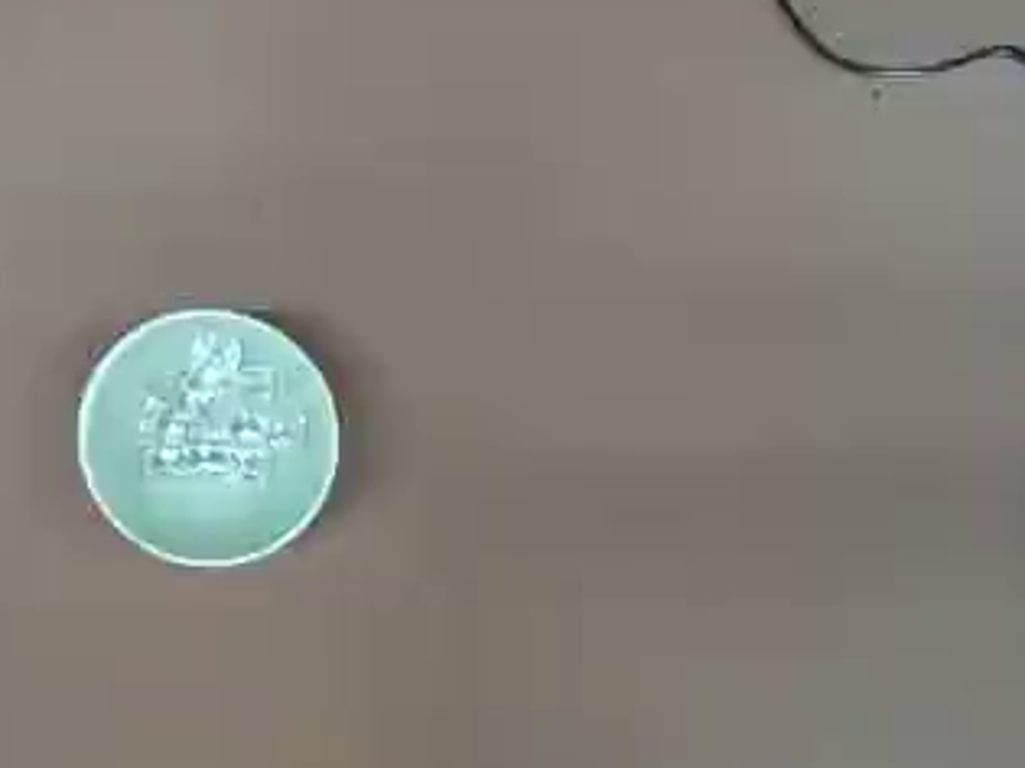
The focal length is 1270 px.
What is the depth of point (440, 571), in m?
0.645
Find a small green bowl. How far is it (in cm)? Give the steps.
Location: (209, 427)
Edge pixels: (79, 439), (340, 439)
Size in the image = 340 - 79 = 261 px
Actual size ≈ 12.6 cm
Distance = focal length * actual size / size in the image = 1270 * 12.6 / 261 = 61.3 cm
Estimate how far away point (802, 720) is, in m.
0.652
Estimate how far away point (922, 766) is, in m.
0.654
